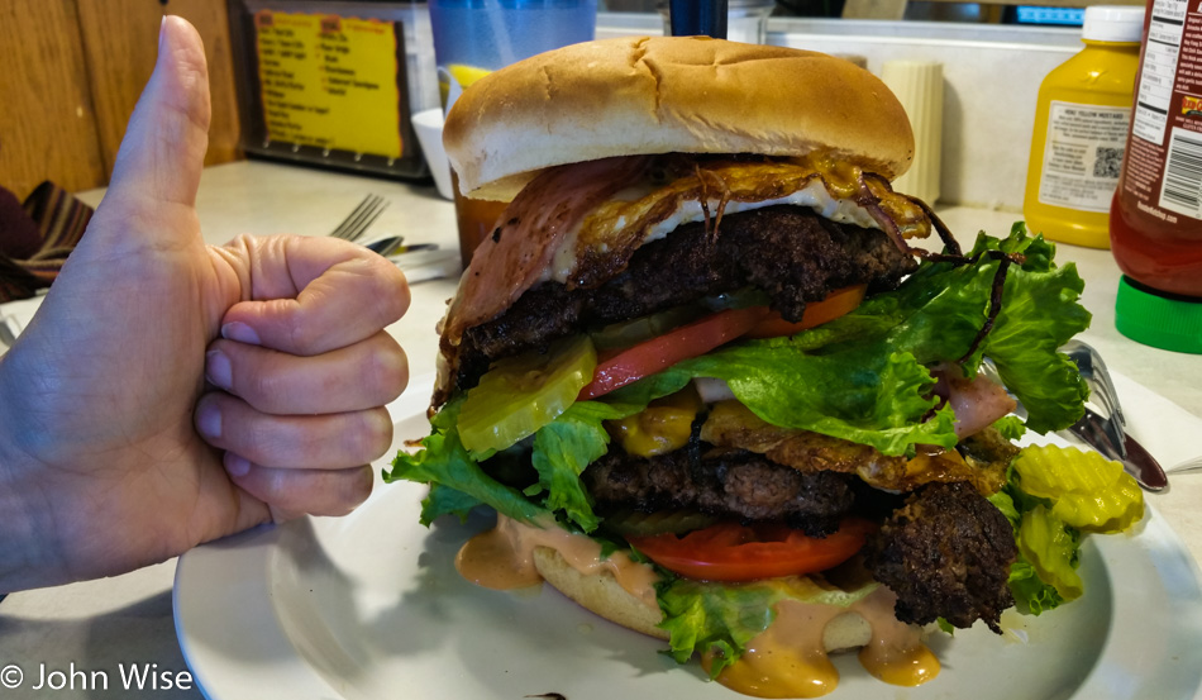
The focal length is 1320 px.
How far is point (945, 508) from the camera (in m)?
0.334
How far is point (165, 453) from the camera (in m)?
0.358
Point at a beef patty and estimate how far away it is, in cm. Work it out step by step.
Position in the image: (697, 274)
Edges: (466, 334), (887, 236)
Size in the image = sqrt((887 - 466)^2 + (334 - 236)^2) = 432 px
True size ≈ 11.3 cm
Depth = focal length * true size / size in the image = 1320 * 11.3 / 432 = 34.5 cm
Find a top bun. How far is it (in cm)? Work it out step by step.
Position in the image: (671, 109)
Edges: (447, 117), (895, 101)
Size in the image = sqrt((895 - 447)^2 + (117 - 101)^2) = 448 px
True size ≈ 11.5 cm
Depth = focal length * true size / size in the image = 1320 * 11.5 / 448 = 33.9 cm
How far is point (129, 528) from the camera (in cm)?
35.1
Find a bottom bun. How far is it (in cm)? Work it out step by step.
Position in the image: (650, 618)
Edges: (539, 572), (868, 641)
Size in the image = sqrt((868 - 539)^2 + (641 - 572)^2) = 336 px
True size ≈ 9.2 cm
Depth = focal length * true size / size in the image = 1320 * 9.2 / 336 = 36.1 cm
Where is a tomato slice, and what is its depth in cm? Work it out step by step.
Position in the image: (752, 551)
Edges: (630, 543), (863, 543)
Size in the image = 863 - 630 = 233 px
True size ≈ 6.1 cm
Depth = focal length * true size / size in the image = 1320 * 6.1 / 233 = 34.6 cm
